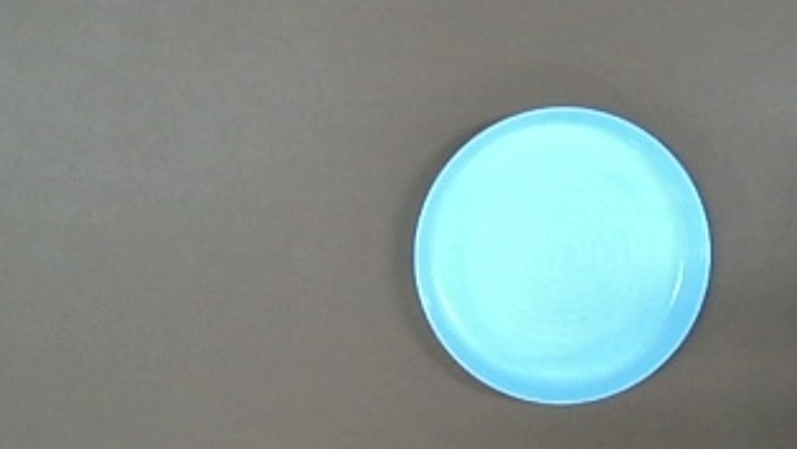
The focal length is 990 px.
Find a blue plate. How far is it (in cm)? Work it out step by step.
Position in the image: (559, 257)
Edge pixels: (414, 256), (711, 256)
Apparent size = 711 - 414 = 297 px
Real size ~ 18.8 cm
Distance from the camera = focal length * real size / apparent size = 990 * 18.8 / 297 = 62.7 cm
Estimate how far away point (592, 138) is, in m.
0.620
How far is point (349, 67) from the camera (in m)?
0.616
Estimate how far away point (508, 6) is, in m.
0.619
